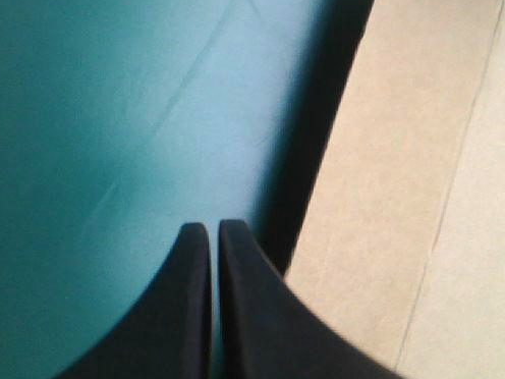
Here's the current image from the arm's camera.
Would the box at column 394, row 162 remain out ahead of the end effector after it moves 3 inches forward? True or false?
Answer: true
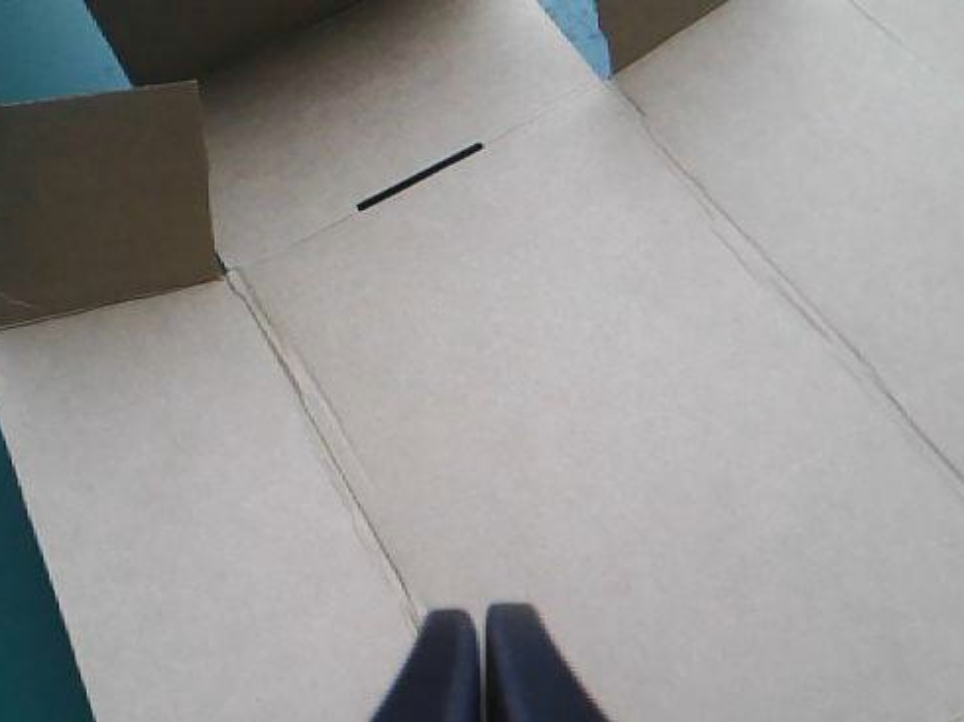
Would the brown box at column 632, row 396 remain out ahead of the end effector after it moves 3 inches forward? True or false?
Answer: true
